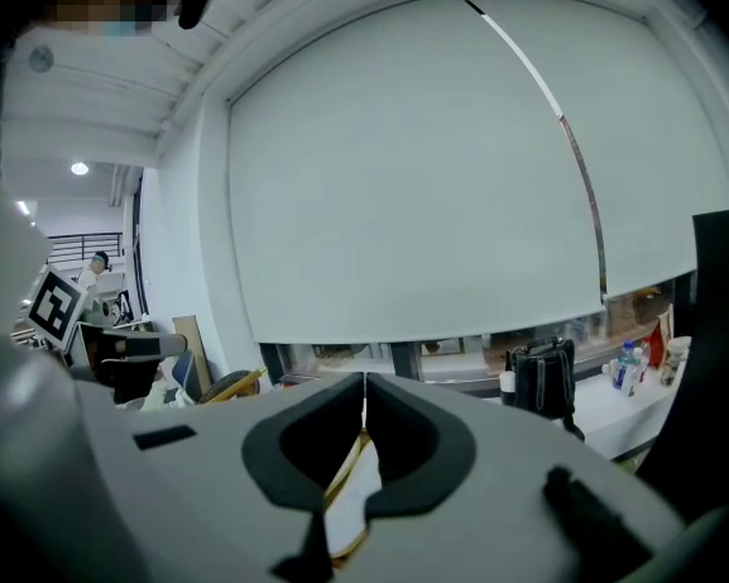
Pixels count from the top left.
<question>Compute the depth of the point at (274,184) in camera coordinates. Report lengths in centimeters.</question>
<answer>85.1</answer>
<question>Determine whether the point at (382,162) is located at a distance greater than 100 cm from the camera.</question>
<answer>nope</answer>
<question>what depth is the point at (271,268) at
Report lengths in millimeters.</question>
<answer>940</answer>
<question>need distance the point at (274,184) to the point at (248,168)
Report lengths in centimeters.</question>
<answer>30.2</answer>
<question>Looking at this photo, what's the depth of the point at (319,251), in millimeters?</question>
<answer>811</answer>
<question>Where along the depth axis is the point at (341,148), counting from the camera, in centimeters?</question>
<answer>68.9</answer>
